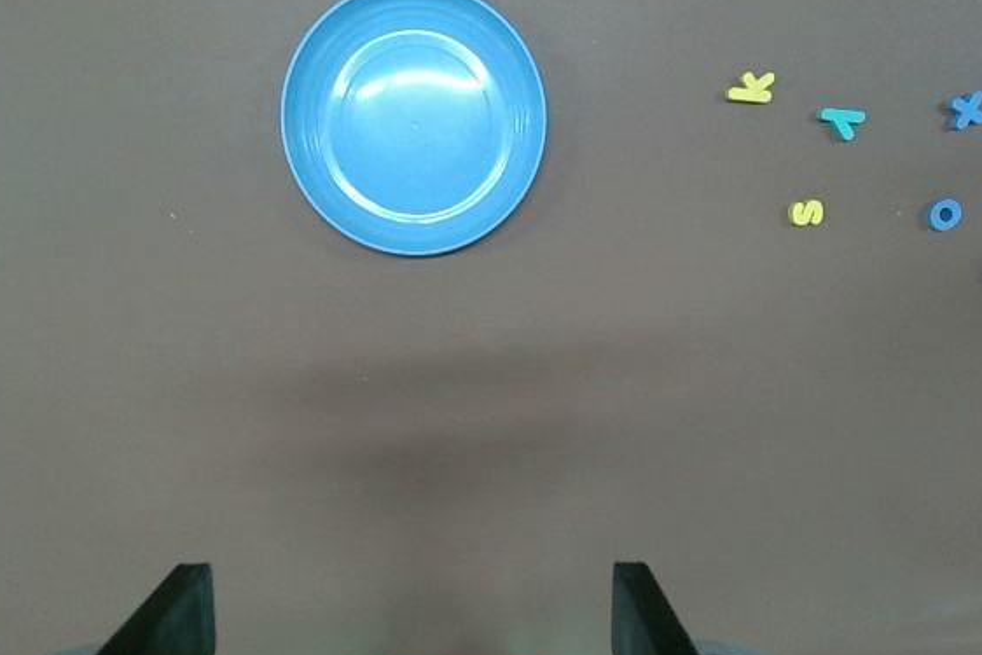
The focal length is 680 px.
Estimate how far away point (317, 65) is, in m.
0.502
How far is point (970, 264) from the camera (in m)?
0.553
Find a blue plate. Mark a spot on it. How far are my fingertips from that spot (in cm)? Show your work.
Where the fingertips would meet: at (415, 578), depth ≈ 16.4 cm
Blue plate: at (411, 95), depth ≈ 51.2 cm
Ahead = object depth − fingertip depth = 51.2 − 16.4 = 34.8 cm
Right of the fingertips ≈ -2.5 cm
Down from the fingertips ≈ -23.4 cm
Distance = √(ahead² + right² + down²) = √(34.8² + (-2.5)² + (-23.4)²) = 42.0 cm
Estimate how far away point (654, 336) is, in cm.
55.9
